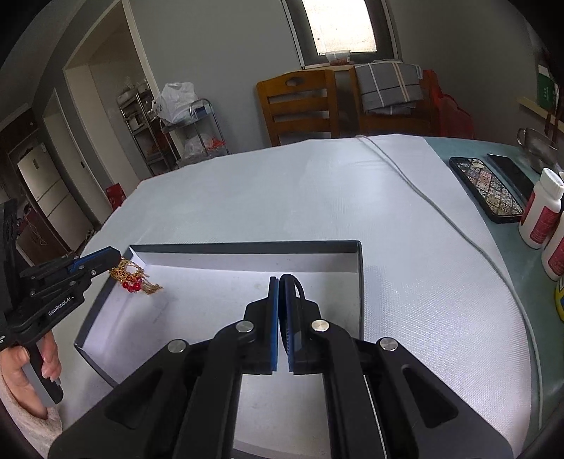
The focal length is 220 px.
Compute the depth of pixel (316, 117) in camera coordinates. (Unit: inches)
Looks like 39.2 in.
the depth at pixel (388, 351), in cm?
6.2 cm from the camera.
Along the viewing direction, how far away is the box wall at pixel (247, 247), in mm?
I'd say 199 mm.
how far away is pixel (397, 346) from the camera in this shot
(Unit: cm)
I'd say 6.3 cm.
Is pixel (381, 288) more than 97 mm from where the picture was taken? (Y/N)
Y
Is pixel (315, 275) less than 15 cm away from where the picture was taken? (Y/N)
N
